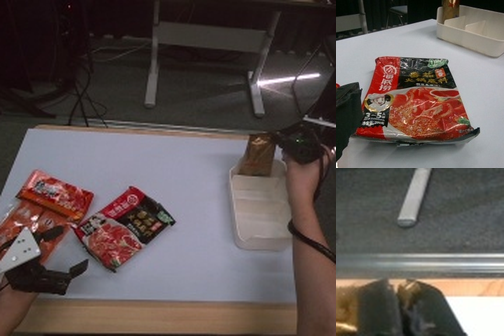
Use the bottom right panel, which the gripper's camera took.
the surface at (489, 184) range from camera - 1.56 m
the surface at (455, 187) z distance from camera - 1.59 m
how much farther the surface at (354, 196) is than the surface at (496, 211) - 0.25 m
